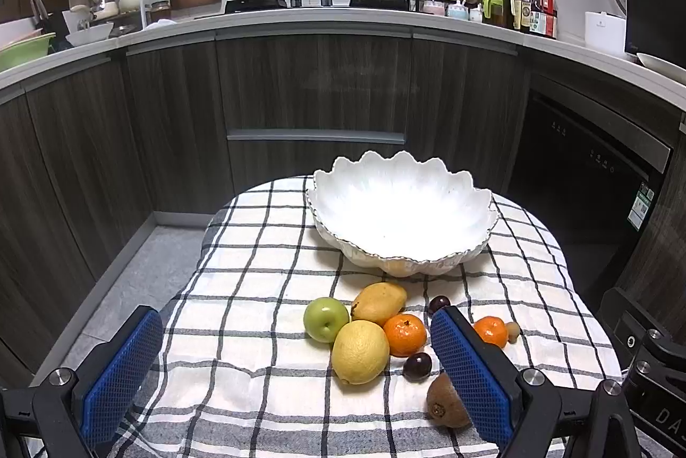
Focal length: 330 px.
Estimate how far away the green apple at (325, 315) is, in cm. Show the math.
True size ~ 4.7 cm
Edge pixels: (310, 336), (338, 300)
Size in the image = sqrt((338 - 310)**2 + (336 - 300)**2) = 46 px
Distance from the camera = focal length * true size / size in the image = 330 * 4.7 / 46 = 33.7 cm
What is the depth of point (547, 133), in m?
0.71
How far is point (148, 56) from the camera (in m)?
0.93
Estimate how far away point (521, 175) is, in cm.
88.7
